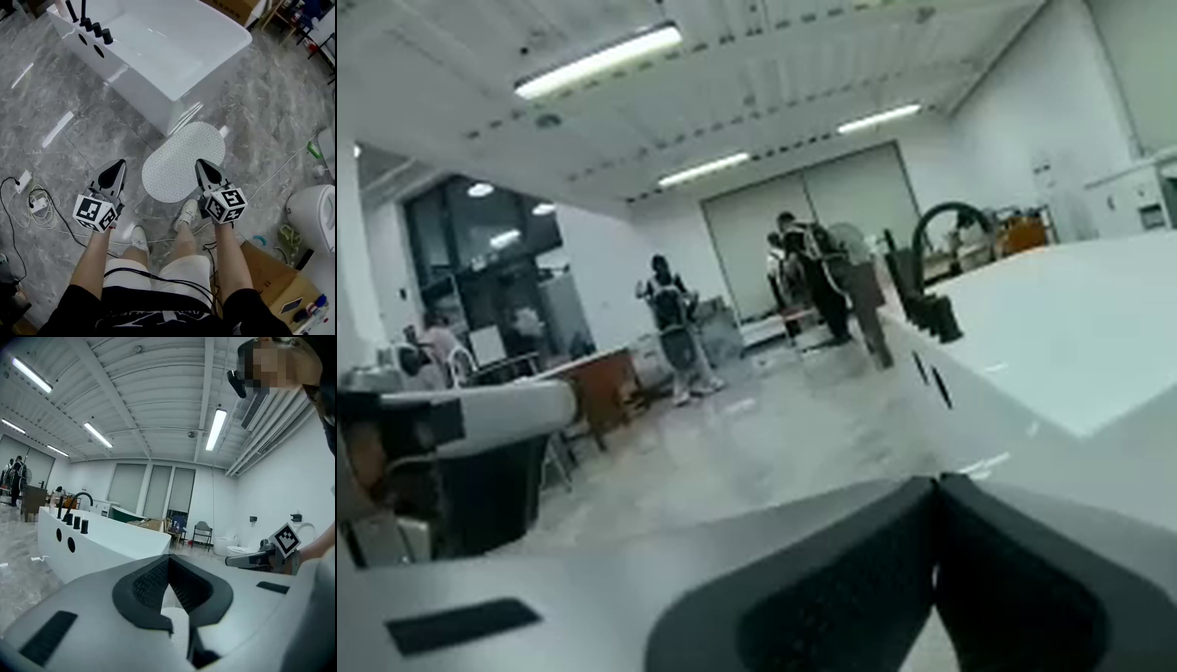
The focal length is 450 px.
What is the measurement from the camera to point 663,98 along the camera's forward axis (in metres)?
4.352

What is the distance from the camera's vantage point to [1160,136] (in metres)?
2.594

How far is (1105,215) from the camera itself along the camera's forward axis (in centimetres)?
309.0

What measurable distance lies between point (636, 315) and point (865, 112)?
394.0 cm

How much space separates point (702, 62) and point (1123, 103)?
396.4 centimetres

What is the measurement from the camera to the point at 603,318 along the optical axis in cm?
648.5

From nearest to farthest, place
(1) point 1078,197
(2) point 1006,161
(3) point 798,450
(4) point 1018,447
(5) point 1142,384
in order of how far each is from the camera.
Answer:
1. (5) point 1142,384
2. (4) point 1018,447
3. (3) point 798,450
4. (1) point 1078,197
5. (2) point 1006,161

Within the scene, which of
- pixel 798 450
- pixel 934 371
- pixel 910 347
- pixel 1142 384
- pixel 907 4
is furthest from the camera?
pixel 907 4

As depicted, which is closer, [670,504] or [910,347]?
[910,347]

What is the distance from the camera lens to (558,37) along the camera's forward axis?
301.4 cm

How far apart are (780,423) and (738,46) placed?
3146 mm

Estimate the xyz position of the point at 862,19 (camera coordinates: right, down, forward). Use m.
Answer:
(0.750, -2.818, 3.439)

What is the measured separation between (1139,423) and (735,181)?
19.059 ft

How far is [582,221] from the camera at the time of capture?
6.290 meters

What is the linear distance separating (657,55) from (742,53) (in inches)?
28.66

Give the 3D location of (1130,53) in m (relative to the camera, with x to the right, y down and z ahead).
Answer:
(3.083, -2.488, 2.534)

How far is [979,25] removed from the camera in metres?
3.793

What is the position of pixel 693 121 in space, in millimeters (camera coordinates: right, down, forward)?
(-835, -2379, 5090)

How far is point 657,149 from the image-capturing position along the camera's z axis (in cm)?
556.7

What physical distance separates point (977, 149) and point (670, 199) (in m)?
4.001

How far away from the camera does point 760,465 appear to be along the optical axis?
7.956 ft

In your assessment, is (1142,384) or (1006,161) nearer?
(1142,384)

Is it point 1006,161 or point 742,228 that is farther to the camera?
point 742,228
